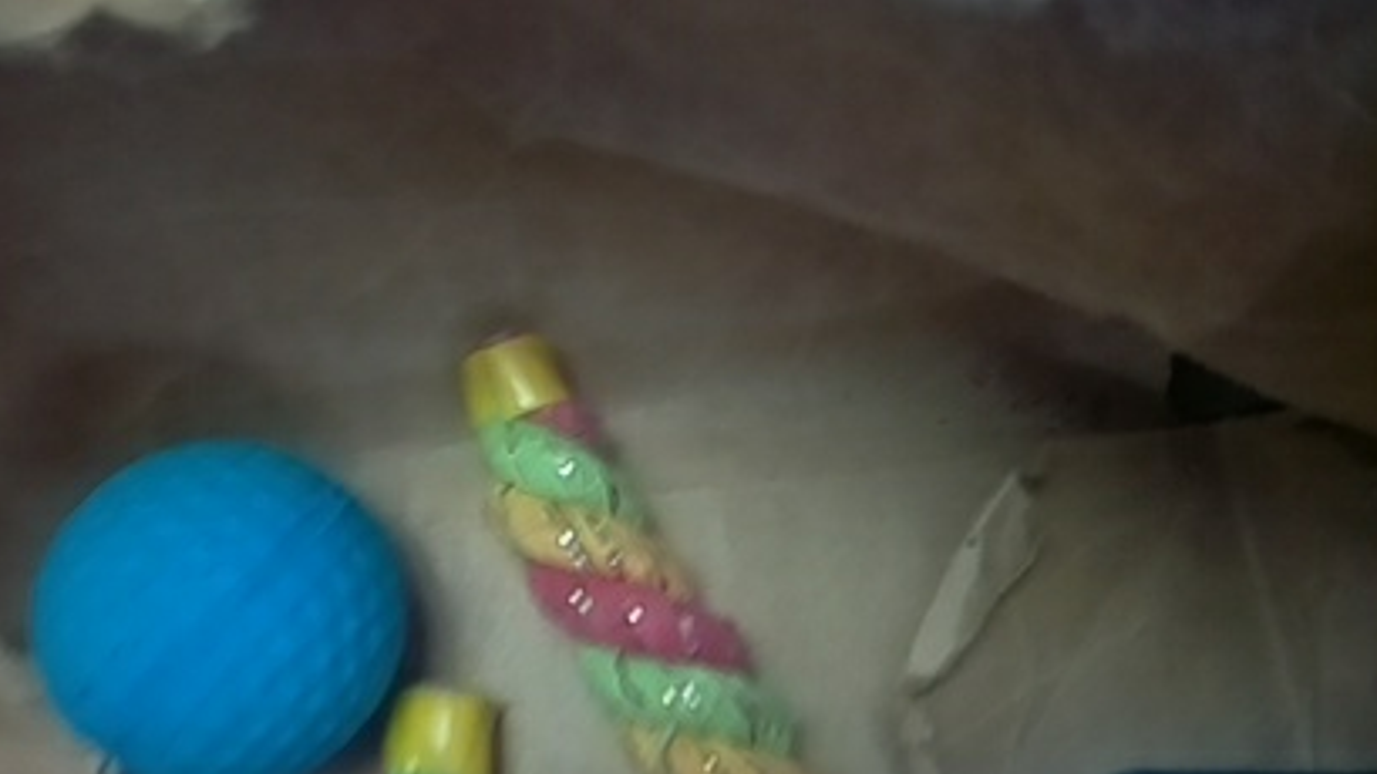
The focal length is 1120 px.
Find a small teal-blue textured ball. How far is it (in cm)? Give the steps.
Location: (220, 614)
Edges: (109, 756), (332, 478)
Size in the image = √((332 − 109)² + (756 − 478)²) = 356 px
True size ≈ 3.8 cm
Distance = focal length × true size / size in the image = 1120 × 3.8 / 356 = 12.0 cm
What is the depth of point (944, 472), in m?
0.144
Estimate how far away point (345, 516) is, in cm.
12.2
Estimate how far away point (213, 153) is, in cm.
12.1
